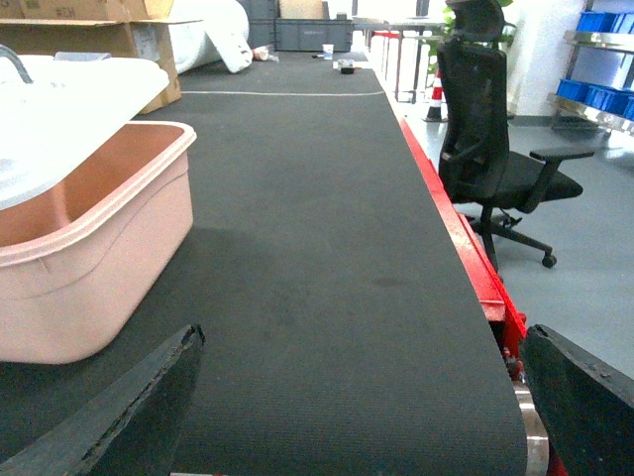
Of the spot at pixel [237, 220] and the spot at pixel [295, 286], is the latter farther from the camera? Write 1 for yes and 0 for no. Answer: 0
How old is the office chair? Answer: The photo can't show how old the chair is.
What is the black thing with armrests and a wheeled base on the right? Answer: An office chair
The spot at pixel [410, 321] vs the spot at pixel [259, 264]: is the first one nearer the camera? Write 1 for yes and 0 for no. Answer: 1
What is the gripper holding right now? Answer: Nothing, it's empty
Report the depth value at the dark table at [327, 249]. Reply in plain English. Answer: The distance between the lens and the dark table at [327, 249] is 0.545m.
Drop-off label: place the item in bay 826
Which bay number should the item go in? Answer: Bay 826
